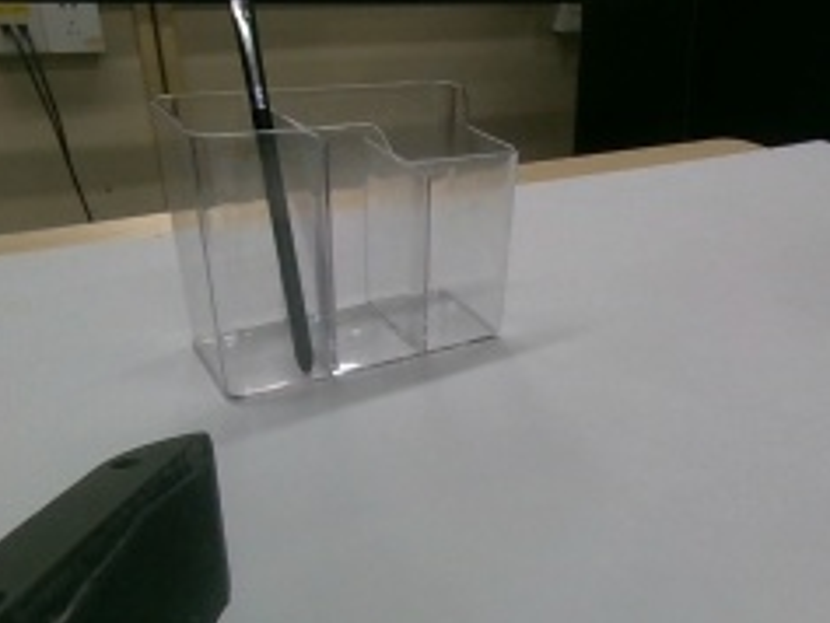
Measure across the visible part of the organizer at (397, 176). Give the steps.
True span ≈ 11.3 cm
Edges: (326, 89), (374, 361)
Span in pixels = √((374 - 326)² + (361 - 89)²) = 276 px
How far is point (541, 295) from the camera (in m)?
0.40
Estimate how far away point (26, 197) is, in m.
1.32
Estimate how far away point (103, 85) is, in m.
1.32
